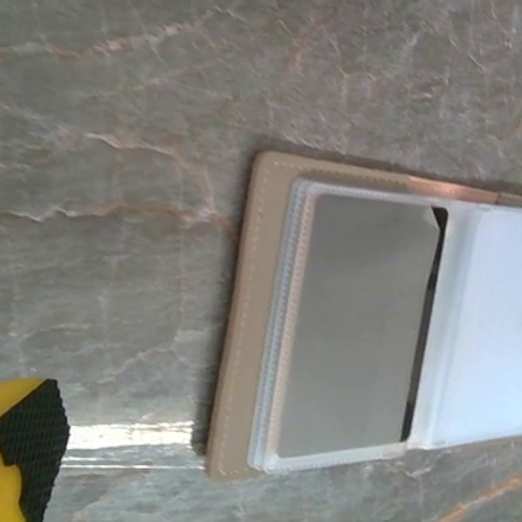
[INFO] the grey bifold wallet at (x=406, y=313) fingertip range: 11.3 centimeters
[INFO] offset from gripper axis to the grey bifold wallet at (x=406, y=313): right by 3.3 centimeters and down by 5.3 centimeters
